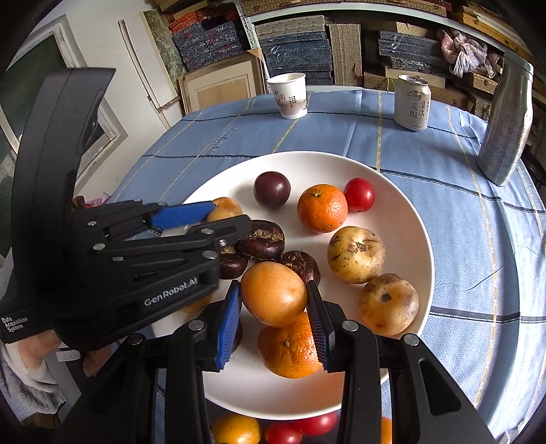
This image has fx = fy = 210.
foreground pick, the surface at (318,406) vs the surface at (275,226): surface at (318,406)
direct distance the surface at (313,222)–the surface at (275,226) (millimeters): 35
farther object (the surface at (348,328) | the surface at (290,255)): surface at (290,255)
range to the surface at (235,98) (millimeters): 1071
the surface at (313,222) or the surface at (354,122) farther away: surface at (354,122)
est. distance the surface at (290,255) to the surface at (318,406) (millimeters): 114
